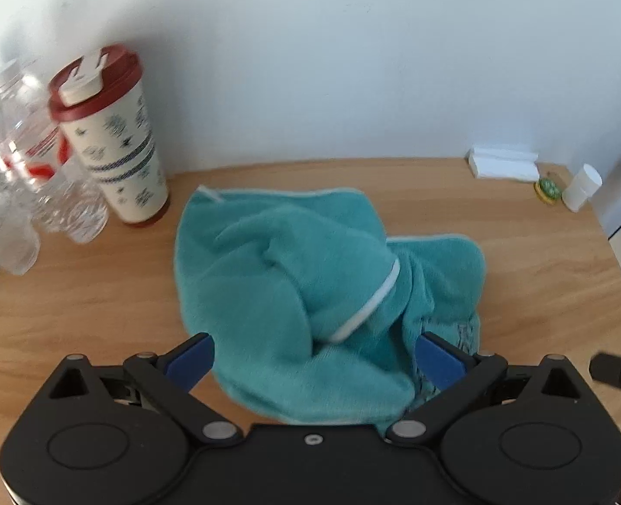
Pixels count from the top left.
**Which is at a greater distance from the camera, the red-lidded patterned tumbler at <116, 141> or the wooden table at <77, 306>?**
Between the red-lidded patterned tumbler at <116, 141> and the wooden table at <77, 306>, the object deeper in the scene is the wooden table.

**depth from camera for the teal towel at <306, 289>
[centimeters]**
From the viewpoint of this photo, the teal towel at <306, 289> is 22.6 cm away.

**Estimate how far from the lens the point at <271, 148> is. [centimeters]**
The camera is separated from the point at <271, 148> by 34.7 cm.

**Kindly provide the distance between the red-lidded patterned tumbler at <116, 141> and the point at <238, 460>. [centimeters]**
From the red-lidded patterned tumbler at <116, 141> to the point at <238, 460> it is 25.6 cm.

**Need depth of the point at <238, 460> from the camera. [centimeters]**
The point at <238, 460> appears at a camera distance of 4.9 cm.

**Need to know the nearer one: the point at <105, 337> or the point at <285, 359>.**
Between the point at <285, 359> and the point at <105, 337>, the nearer to the camera turns out to be the point at <285, 359>.

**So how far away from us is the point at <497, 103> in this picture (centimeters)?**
The distance between the camera and the point at <497, 103> comes out to 31.0 cm.

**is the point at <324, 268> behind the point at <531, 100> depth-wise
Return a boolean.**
False

